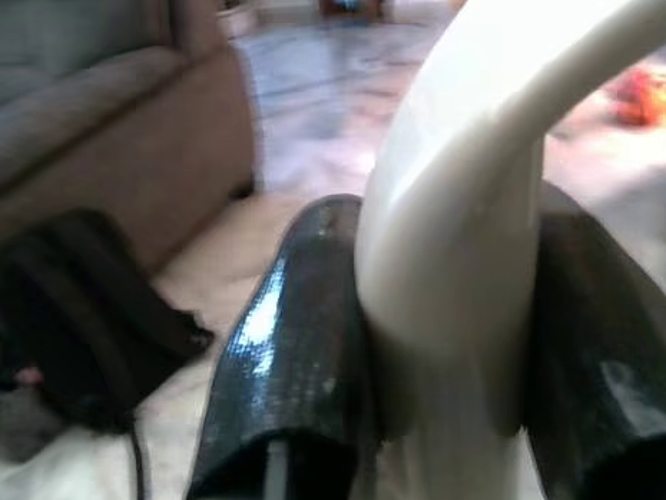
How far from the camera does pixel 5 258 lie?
1.044 metres

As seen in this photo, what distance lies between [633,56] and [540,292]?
33 millimetres

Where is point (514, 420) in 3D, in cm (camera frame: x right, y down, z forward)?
(2.4, 2.2, 7.5)

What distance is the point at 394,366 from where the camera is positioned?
0.068 m

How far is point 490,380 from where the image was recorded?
6.8cm

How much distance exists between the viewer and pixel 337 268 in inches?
2.81

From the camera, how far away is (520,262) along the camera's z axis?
0.196ft

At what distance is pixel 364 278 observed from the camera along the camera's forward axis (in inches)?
2.55

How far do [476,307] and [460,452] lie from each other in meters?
0.026

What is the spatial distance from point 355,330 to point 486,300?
0.015m

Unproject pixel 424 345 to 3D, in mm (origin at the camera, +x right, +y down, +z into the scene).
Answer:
(10, 11, 64)

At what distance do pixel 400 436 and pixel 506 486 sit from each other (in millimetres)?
22

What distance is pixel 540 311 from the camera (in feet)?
0.218

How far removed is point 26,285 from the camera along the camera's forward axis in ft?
3.451
